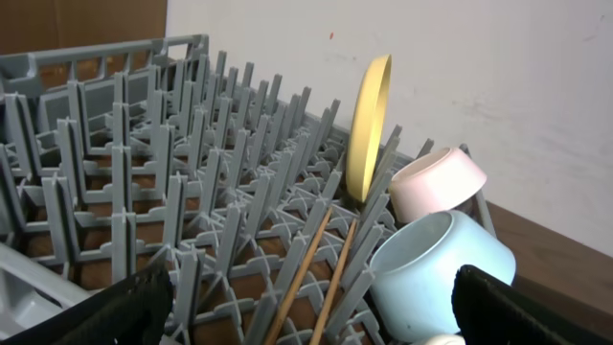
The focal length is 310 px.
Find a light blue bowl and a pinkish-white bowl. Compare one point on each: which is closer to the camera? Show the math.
Light blue bowl: at (443, 242), depth ~ 22.3 cm
Pinkish-white bowl: at (437, 182), depth ~ 34.0 cm
Compare the depths: 22.3 < 34.0
Closer: light blue bowl
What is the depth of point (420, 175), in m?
0.349
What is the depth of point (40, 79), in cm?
32.1
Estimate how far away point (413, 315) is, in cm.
21.7
